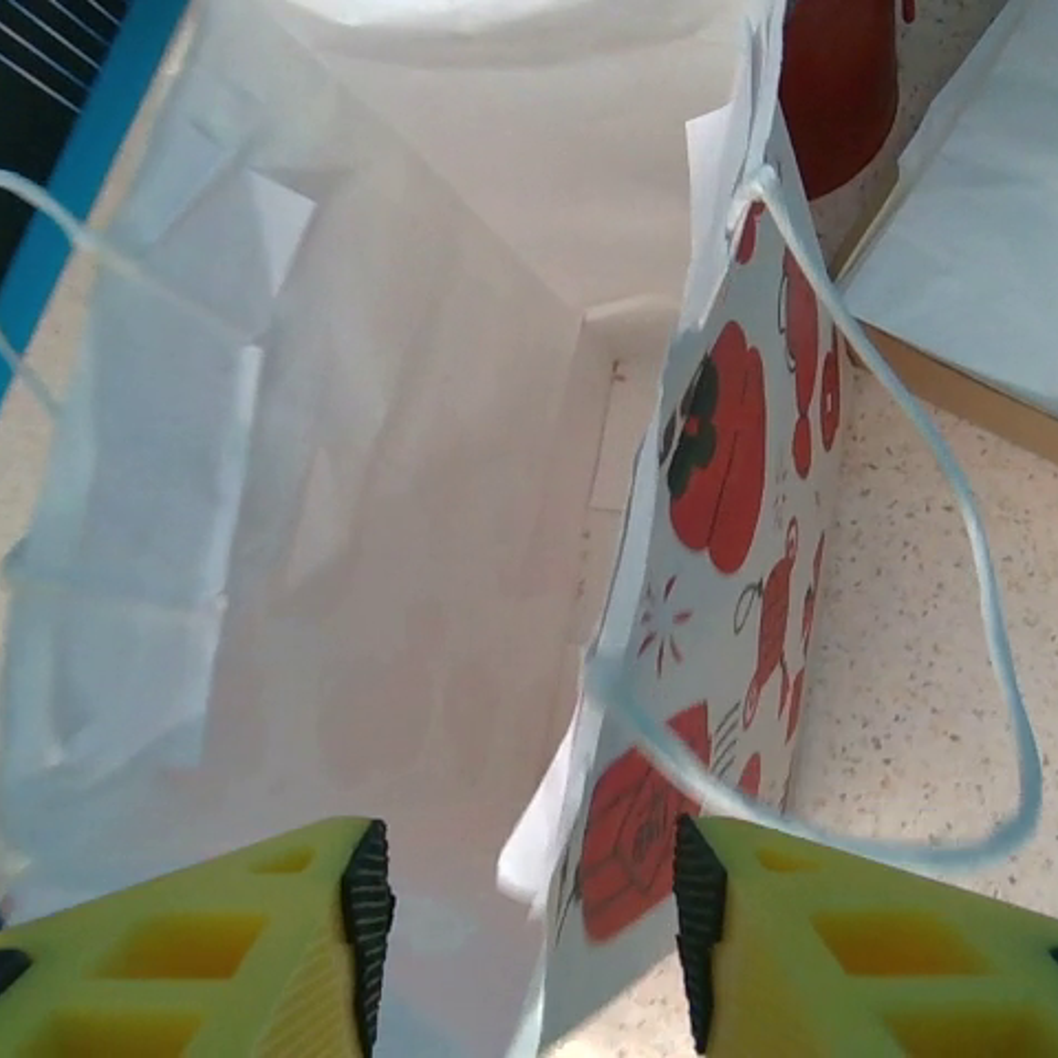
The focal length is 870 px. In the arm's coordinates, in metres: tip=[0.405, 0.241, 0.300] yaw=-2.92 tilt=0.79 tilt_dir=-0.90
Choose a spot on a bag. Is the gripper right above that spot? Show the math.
Bag: at (393, 241)
Going straight down, the gripper lands at: (813, 773)
Offset right in the picture: about -0.086 m
Offset up in the picture: about 0.158 m
Picture right, in the arm's axes = (cos(yaw), sin(yaw)) = (cos(-2.92), sin(-2.92)) = (-0.976, -0.220)
Picture up, in the arm's axes = (-sin(yaw), cos(yaw)) = (0.220, -0.976)
Move = offset right * picture right + offset up * picture up = -0.086 * (-0.976, -0.220) + 0.158 * (0.220, -0.976) = (0.119, -0.135) m
Goal = tip + move = (0.405, 0.241) + (0.119, -0.135) = (0.524, 0.106) m
Distance to move = sqrt(0.119^2 + (-0.135)^2) = 0.180 m
Lined up (within 0.02 m)? 0.180 >= 0.02, so no
